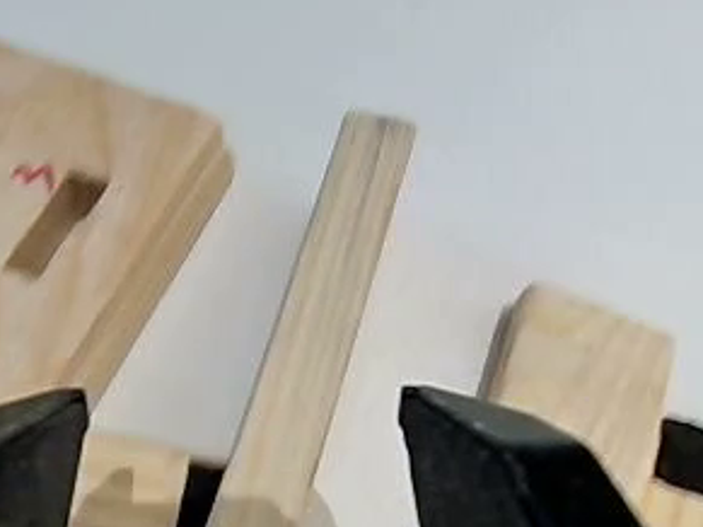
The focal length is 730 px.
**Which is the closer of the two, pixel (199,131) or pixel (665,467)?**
Pixel (665,467)

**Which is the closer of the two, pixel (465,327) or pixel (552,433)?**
Pixel (552,433)

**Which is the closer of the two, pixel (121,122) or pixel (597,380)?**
Pixel (597,380)

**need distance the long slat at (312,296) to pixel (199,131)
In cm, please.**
5.8 cm

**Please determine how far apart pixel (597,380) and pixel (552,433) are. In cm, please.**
10.7 cm

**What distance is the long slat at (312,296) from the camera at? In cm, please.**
18.4 cm

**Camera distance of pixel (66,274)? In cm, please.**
17.9 cm

